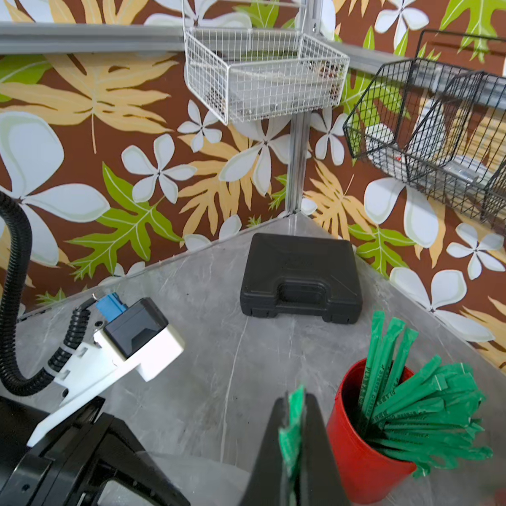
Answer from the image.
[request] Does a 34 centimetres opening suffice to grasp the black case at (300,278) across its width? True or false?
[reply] true
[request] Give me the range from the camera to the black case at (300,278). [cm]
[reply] about 55.7 centimetres
